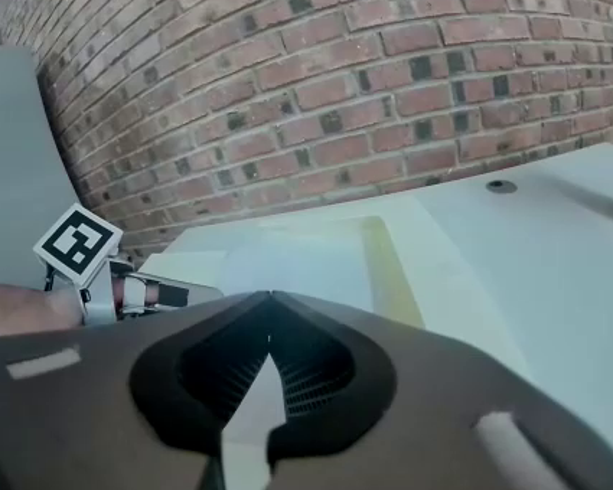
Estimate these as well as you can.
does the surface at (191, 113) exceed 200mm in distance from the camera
yes

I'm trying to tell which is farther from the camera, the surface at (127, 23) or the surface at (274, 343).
surface at (127, 23)

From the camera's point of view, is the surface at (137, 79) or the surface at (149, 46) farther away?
surface at (137, 79)

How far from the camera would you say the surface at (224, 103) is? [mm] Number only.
354

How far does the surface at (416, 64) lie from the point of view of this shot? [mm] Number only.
294

